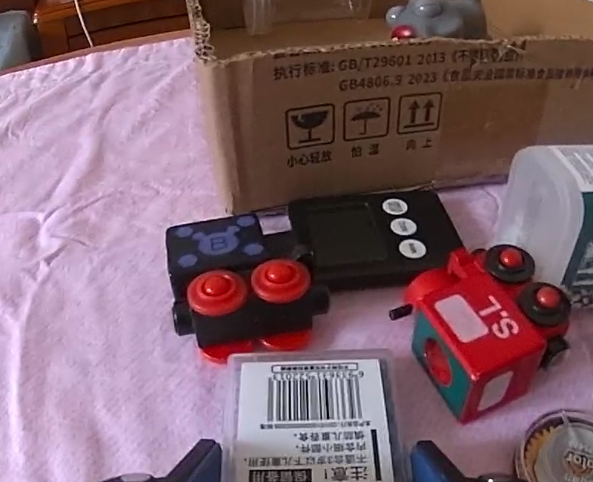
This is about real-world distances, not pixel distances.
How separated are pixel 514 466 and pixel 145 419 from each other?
120 millimetres

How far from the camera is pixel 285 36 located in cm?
39.6

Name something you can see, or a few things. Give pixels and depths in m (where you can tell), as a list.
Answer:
- pink blanket [43,284]: 0.220 m
- cardboard box [428,121]: 0.235 m
- red toy train car [480,328]: 0.161 m
- black toy train car [243,291]: 0.177 m
- clear refill case [317,477]

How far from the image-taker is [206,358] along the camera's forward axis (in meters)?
0.186

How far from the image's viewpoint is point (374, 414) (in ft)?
0.517

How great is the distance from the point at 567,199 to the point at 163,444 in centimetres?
15.4

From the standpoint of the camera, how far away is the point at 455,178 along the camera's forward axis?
0.848 ft

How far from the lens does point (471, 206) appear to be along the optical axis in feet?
0.831

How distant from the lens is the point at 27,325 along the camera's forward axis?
0.664 feet

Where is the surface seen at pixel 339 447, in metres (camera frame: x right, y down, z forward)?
(0.012, 0.059, 0.149)

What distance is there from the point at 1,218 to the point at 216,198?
11.4cm

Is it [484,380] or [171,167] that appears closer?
[484,380]

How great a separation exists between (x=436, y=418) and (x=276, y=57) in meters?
0.141

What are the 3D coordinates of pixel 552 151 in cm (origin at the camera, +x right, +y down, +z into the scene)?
(8.9, -3.4, 17.7)

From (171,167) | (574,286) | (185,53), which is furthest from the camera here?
(185,53)

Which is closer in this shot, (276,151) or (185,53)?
(276,151)

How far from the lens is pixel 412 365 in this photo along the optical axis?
0.605 ft

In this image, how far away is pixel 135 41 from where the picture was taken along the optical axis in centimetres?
44.2
